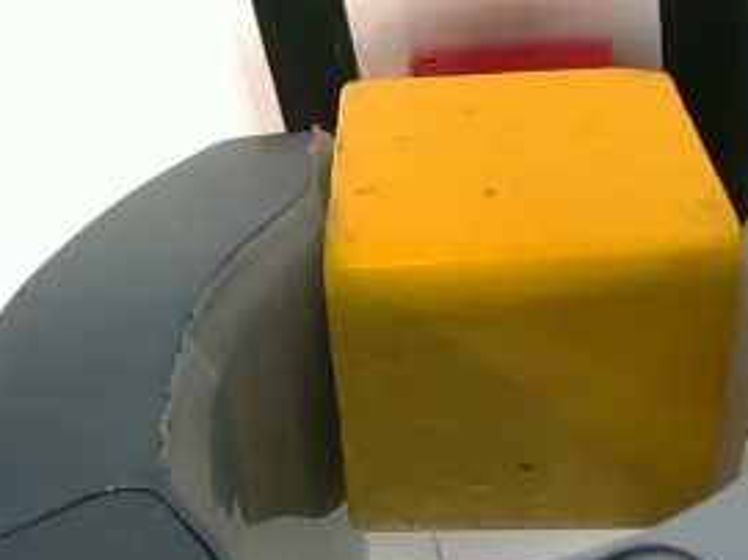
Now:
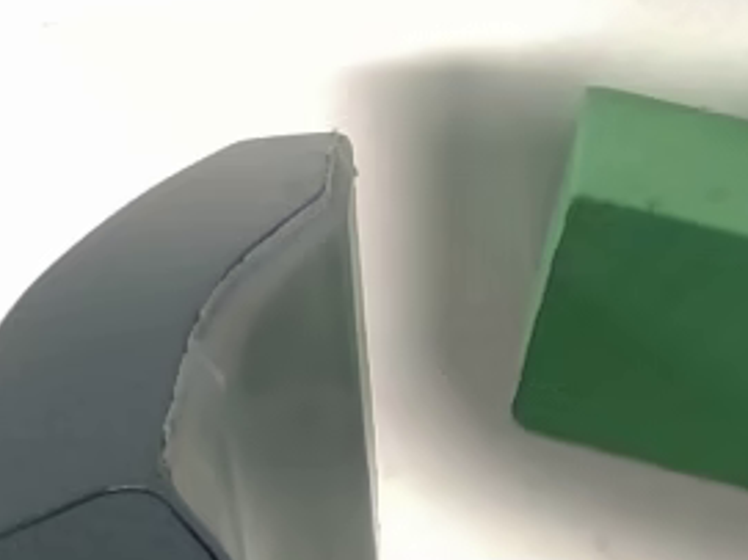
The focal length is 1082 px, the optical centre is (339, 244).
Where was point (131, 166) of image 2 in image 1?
out of view
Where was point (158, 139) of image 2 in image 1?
out of view
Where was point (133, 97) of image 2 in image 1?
out of view
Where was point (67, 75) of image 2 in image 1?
out of view
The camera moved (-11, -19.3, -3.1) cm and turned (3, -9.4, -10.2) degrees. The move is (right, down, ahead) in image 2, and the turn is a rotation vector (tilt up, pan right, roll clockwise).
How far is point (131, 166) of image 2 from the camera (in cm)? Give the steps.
In image 1: out of view, so can't triangulate
Depth ~ 20.1 cm
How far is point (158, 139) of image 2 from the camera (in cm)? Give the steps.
In image 1: out of view, so can't triangulate
Depth ~ 19.7 cm
